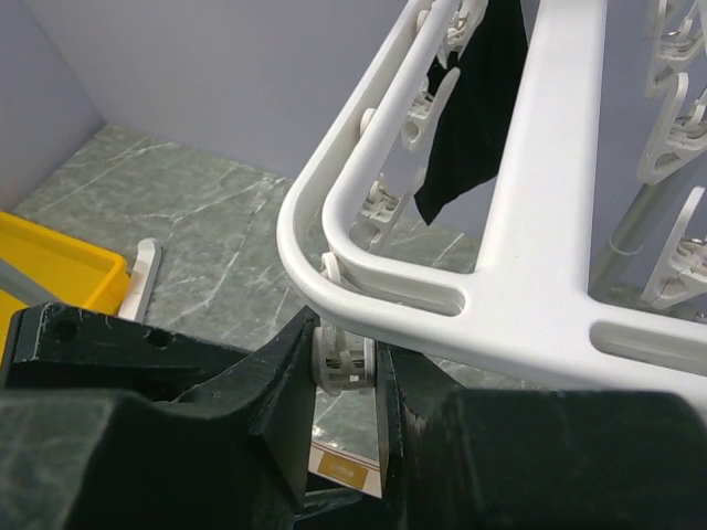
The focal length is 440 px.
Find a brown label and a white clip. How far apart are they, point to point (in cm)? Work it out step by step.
Brown label: at (343, 469), depth ≈ 50.5 cm
White clip: at (425, 110), depth ≈ 21.7 cm
Offset across the image ≈ 32.3 cm
Depth offset = 50.5 - 21.7 = 28.8 cm
Total distance = sqrt(offset across the image^2 + depth offset^2) = sqrt(32.3^2 + 28.8^2) = 43.3 cm
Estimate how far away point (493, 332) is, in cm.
8.7
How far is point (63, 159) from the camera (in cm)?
87.4
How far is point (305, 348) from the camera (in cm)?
11.8
